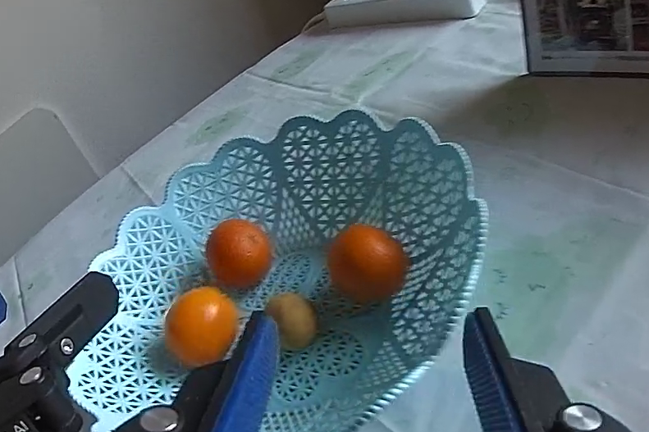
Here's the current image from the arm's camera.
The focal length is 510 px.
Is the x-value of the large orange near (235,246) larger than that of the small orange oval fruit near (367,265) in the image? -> no
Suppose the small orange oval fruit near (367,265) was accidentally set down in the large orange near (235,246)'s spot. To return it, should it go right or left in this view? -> right
